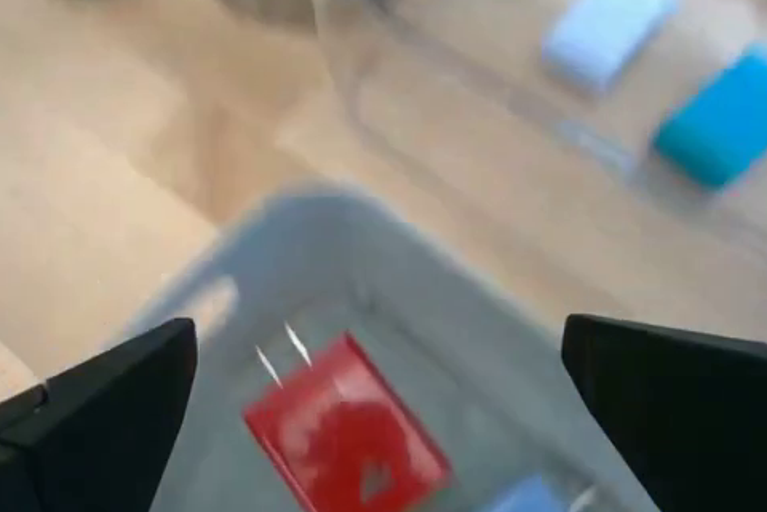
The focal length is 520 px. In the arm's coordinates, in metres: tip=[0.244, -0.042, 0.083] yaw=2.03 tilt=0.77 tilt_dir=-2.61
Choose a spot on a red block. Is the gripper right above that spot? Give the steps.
Red block: pixel (344, 436)
Where the gripper would land: (386, 390)
Gap right in the picture: about -0.014 m
Gap up in the picture: about -0.014 m
Picture right, in the arm's axes = (cos(yaw), sin(yaw)) = (cos(2.03), sin(2.03)) = (-0.443, 0.896)
Picture up, in the arm's axes = (-sin(yaw), cos(yaw)) = (-0.896, -0.443)
Move = gap right * picture right + gap up * picture up = -0.014 * (-0.443, 0.896) + (-0.014) * (-0.896, -0.443) = (0.019, -0.006) m
Goal = tip + move = (0.244, -0.042) + (0.019, -0.006) = (0.263, -0.048) m
Distance to move = sqrt(0.019^2 + (-0.006)^2) = 0.01992 m
Lined up (within 0.02 m)? 0.01992 < 0.02, so yes
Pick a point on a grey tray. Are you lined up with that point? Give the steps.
Grey tray: pixel (307, 247)
Where the gripper would land: (386, 390)
Gap right in the picture: about -0.024 m
Gap up in the picture: about 0.044 m
Picture right, in the arm's axes = (cos(yaw), sin(yaw)) = (cos(2.03), sin(2.03)) = (-0.443, 0.896)
Picture up, in the arm's axes = (-sin(yaw), cos(yaw)) = (-0.896, -0.443)
Move = gap right * picture right + gap up * picture up = -0.024 * (-0.443, 0.896) + 0.044 * (-0.896, -0.443) = (-0.029, -0.041) m
Goal = tip + move = (0.244, -0.042) + (-0.029, -0.041) = (0.215, -0.083) m
Distance to move = sqrt((-0.029)^2 + (-0.041)^2) = 0.050 m
Lined up (within 0.02 m)? 0.050 >= 0.02, so no
